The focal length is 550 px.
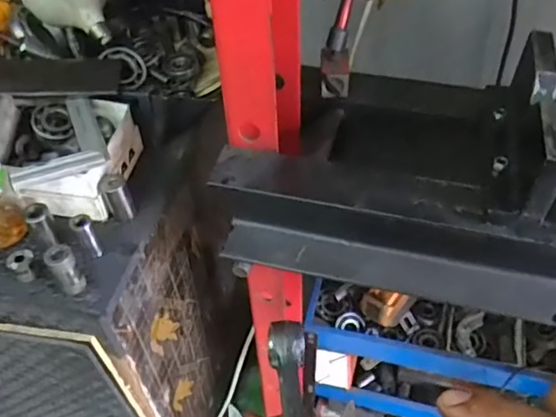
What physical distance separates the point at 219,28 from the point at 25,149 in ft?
1.24

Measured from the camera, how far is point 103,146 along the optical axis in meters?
0.64

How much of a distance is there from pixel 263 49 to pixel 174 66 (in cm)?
40.8

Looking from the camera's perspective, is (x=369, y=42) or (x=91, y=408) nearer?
(x=91, y=408)

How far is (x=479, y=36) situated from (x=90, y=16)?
556mm

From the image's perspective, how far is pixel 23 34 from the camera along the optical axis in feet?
2.50

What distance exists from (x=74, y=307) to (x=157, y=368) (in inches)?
8.52

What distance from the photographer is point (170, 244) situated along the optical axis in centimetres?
75.3

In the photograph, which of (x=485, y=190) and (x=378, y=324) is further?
(x=378, y=324)

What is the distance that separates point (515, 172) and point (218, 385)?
2.705 ft

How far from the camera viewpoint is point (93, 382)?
0.68 metres

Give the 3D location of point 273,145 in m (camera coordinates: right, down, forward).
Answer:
(-0.005, -0.061, 0.537)

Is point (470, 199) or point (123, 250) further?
point (123, 250)

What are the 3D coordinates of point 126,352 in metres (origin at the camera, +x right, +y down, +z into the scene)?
(-0.180, 0.171, 0.659)

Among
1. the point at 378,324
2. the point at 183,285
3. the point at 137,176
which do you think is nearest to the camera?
the point at 137,176

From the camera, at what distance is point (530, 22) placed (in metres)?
0.76

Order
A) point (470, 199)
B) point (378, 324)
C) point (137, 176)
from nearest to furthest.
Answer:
point (470, 199) < point (137, 176) < point (378, 324)

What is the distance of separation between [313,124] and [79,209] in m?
0.30

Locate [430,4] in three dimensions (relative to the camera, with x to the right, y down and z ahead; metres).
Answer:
(0.223, -0.297, 0.811)

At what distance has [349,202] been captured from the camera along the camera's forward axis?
491 millimetres

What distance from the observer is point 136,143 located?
0.73 metres

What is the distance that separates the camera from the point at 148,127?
73.4 cm

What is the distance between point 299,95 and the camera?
1.950ft
